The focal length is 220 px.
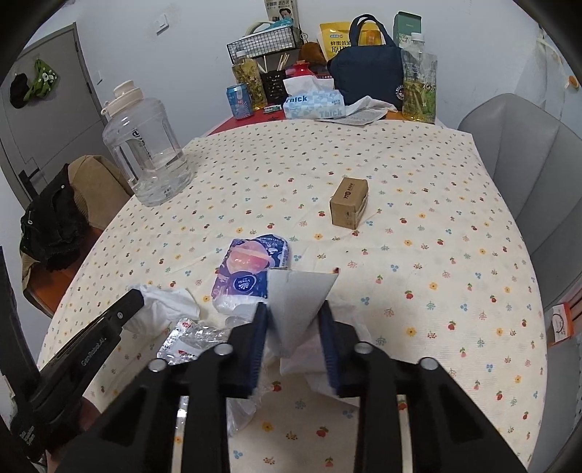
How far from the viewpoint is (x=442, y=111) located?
63.9cm

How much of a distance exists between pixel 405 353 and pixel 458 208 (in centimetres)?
18.9

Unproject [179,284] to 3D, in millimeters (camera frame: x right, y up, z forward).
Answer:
(-118, -37, 214)

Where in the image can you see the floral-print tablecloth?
[419,204]

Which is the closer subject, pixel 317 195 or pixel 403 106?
pixel 317 195

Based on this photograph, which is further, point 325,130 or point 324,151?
point 325,130

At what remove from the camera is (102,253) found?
0.289 m

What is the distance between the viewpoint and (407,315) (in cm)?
15.2

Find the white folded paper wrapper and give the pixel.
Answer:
[296,290]

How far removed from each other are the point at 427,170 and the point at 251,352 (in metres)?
0.326

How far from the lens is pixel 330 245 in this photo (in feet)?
0.693

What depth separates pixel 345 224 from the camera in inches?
8.65

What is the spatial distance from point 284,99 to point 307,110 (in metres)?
0.328

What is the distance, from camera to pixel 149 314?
6.69 inches

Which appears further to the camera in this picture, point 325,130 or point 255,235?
point 325,130

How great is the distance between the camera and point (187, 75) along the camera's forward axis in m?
0.762

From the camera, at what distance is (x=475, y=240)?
179 millimetres

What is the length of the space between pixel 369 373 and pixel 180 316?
0.545 feet

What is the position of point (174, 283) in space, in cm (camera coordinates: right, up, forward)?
(-12.5, -3.7, 21.6)
